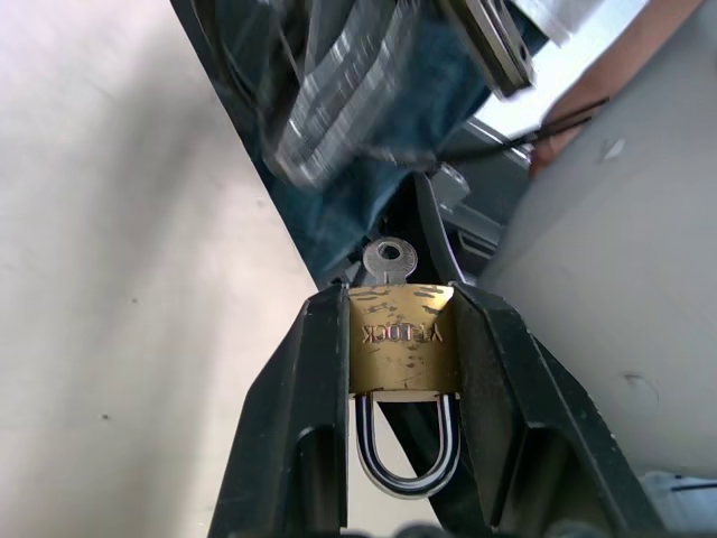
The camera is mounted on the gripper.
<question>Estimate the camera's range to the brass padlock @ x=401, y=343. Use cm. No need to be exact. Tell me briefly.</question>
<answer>About 9 centimeters from the camera.</answer>
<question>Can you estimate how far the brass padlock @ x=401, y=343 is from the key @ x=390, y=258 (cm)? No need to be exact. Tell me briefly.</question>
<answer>Straight line: 3 centimeters.</answer>
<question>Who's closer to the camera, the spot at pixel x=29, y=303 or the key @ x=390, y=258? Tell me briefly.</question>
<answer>The key @ x=390, y=258 is nearer.</answer>
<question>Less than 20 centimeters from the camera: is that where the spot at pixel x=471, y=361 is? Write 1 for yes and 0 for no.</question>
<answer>1</answer>
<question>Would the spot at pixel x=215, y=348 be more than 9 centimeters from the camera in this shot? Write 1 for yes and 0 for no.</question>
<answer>1</answer>
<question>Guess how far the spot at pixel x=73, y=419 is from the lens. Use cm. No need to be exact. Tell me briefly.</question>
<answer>I'd say 13 centimeters.</answer>
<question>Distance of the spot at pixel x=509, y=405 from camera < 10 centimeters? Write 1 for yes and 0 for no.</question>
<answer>1</answer>
